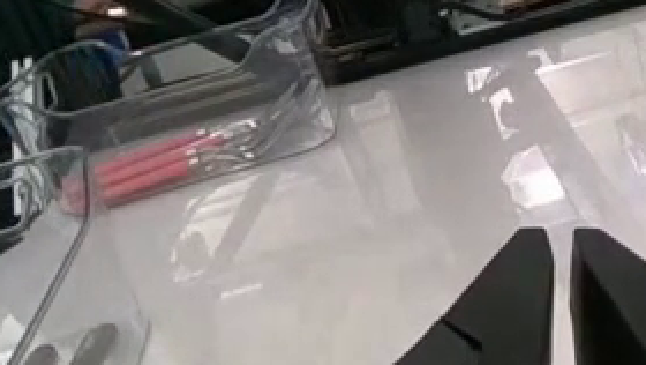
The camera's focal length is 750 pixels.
### For this image, is the camera closer to the spot at pixel (400, 234) or not, when compared with the spot at pixel (326, 63)? Write 1 for yes and 0 for no.
1

### How far back from the lens is the spot at pixel (457, 42)? Round it.
28 inches from the camera.

### Please tell me the depth of the spot at pixel (231, 121) as seen from the camera. Round it.
It's 27 inches away.

### Compute the depth of the spot at pixel (351, 306) in camera coordinates. Round it.
About 16 inches.

### Estimate depth: the spot at pixel (312, 229). Round it.
Depth: 19 inches.

### I need to know if the spot at pixel (543, 199) is closer than 7.1 inches to the camera. Write 1 for yes and 0 for no.
0

### Please give distance of the spot at pixel (351, 306) from the spot at pixel (457, 42). Round it.
About 15 inches.

